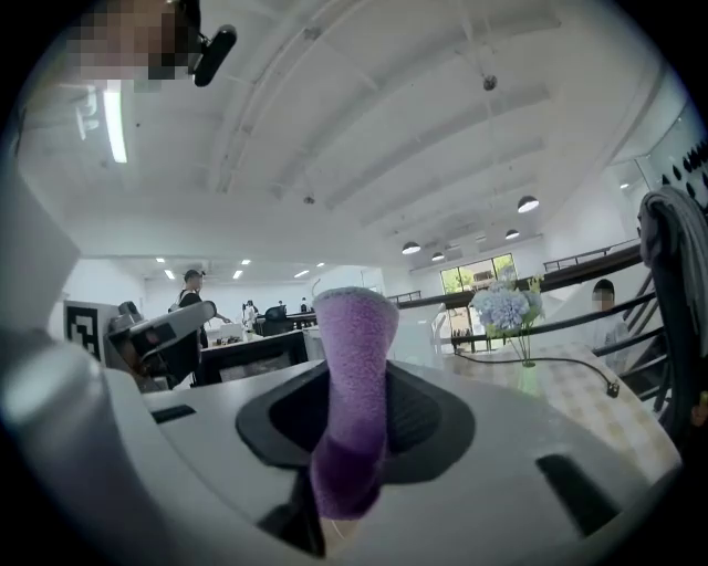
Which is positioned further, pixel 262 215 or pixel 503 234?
pixel 503 234

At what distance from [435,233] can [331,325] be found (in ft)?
21.083

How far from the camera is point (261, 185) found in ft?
9.373

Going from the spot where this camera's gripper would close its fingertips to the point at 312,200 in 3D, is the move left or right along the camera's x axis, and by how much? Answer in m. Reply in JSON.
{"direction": "left", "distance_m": 0.746}

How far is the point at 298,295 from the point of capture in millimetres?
6157

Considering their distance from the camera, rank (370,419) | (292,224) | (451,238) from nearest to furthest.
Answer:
(370,419) → (292,224) → (451,238)

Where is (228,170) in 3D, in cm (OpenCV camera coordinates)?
(-212.0, -177.5, 207.1)

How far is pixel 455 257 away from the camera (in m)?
5.975

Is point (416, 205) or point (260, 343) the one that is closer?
point (260, 343)

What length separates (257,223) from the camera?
3.161 metres

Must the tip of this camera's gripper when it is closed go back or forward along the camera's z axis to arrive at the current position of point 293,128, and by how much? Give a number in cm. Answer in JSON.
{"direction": "forward", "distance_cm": 179.4}

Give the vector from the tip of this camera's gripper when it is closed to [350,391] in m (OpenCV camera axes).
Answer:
(0.004, 0.009, -0.027)

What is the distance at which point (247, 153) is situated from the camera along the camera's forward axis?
2.030 meters

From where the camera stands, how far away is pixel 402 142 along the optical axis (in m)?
2.498

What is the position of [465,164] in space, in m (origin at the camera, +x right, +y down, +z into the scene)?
(2.468, -2.549, 2.896)

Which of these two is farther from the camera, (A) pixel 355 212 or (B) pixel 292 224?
(A) pixel 355 212

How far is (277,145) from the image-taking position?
2098mm

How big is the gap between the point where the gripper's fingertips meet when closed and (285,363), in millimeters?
495

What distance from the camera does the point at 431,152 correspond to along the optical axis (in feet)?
8.737

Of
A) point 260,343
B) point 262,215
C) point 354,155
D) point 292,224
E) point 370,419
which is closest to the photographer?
point 370,419

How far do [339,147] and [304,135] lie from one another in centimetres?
66.3

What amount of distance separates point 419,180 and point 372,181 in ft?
3.929

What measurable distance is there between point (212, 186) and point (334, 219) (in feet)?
10.270

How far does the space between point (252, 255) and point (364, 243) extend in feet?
11.272

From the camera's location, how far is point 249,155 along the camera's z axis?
82.18 inches

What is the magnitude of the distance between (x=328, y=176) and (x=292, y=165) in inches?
32.21

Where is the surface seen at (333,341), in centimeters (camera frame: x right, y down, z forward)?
(-1.3, 3.7, 9.2)
